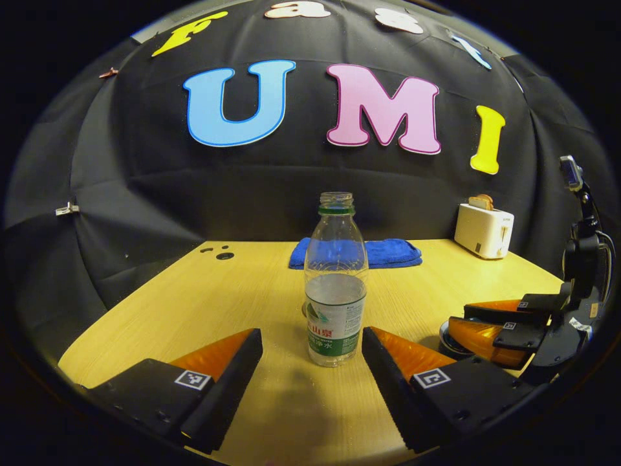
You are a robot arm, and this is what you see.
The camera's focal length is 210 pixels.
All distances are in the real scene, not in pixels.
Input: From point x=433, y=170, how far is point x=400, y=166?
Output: 11.8 centimetres.
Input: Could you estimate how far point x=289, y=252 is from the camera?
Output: 56.6 centimetres.
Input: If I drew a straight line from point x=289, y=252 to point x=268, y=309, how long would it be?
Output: 25.2 centimetres.
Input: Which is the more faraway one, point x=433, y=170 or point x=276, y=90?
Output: Point x=433, y=170.
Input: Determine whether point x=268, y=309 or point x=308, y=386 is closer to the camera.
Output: Point x=308, y=386.
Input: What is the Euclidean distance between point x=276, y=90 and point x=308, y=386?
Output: 68.6 centimetres.
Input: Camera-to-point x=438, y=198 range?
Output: 56.1 centimetres.
